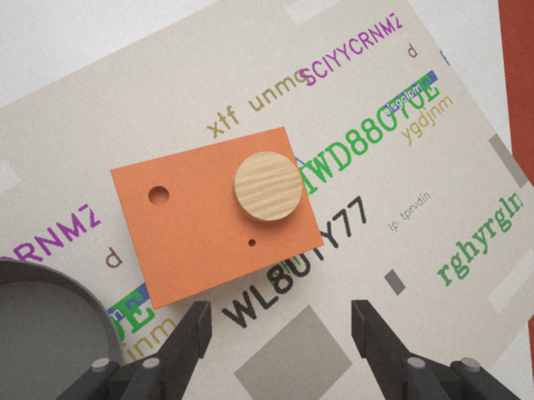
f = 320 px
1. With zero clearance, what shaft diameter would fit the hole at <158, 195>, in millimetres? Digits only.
12
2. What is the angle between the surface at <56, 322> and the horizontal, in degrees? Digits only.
0
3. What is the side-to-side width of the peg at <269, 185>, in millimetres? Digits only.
43
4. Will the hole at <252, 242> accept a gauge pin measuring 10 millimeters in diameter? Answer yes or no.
No.
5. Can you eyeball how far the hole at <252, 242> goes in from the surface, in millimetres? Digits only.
8
